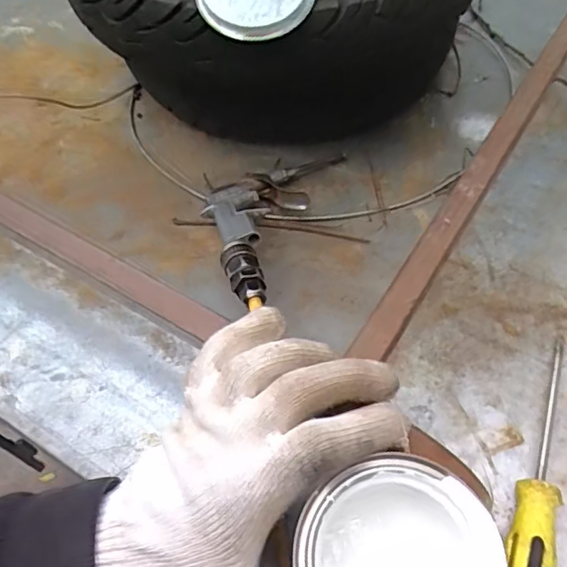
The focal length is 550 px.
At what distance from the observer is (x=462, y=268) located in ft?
1.415

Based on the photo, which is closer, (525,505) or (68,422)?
(525,505)

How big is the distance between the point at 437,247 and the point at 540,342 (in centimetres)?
12.1

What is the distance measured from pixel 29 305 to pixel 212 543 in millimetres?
265

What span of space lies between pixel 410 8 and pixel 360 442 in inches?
12.44

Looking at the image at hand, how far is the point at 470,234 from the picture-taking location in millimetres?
449

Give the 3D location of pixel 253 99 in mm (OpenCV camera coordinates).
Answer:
(-24, -150, 457)

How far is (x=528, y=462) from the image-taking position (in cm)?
34.1

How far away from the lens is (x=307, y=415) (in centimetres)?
26.3

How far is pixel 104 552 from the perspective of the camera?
25.2 cm

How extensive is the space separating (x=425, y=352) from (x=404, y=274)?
0.088 meters

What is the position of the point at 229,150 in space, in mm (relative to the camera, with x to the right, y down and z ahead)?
(-50, -123, 516)

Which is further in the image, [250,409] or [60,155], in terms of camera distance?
[60,155]

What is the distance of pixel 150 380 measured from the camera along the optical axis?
0.389 meters

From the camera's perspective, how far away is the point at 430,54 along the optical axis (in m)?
0.474

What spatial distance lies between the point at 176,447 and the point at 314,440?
7.3 cm

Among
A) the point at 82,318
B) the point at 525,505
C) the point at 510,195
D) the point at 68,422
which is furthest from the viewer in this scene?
the point at 510,195

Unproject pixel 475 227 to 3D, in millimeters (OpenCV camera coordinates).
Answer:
(162, -47, 455)

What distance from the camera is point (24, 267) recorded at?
44.2cm

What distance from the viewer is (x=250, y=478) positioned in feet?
0.811

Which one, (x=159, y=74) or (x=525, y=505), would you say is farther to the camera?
(x=159, y=74)

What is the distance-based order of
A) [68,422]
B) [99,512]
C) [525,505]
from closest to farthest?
[99,512]
[525,505]
[68,422]

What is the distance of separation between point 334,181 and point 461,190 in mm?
145
